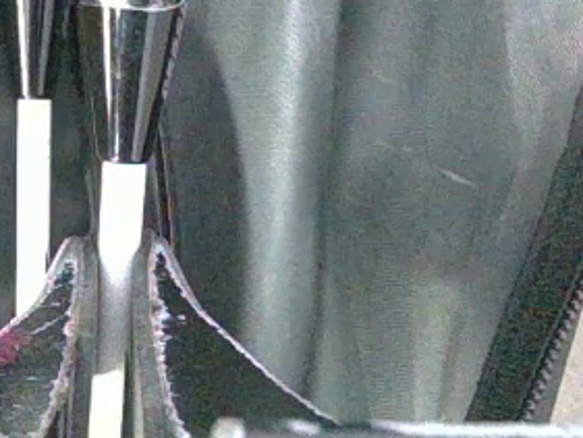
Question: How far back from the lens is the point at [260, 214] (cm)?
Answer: 17.8

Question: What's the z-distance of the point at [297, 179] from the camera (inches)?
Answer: 7.1

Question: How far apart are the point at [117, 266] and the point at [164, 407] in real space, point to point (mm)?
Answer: 50

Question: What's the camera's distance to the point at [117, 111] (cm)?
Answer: 12.0

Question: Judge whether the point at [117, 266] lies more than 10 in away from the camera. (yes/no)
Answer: no

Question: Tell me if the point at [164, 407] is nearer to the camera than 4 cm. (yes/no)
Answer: no

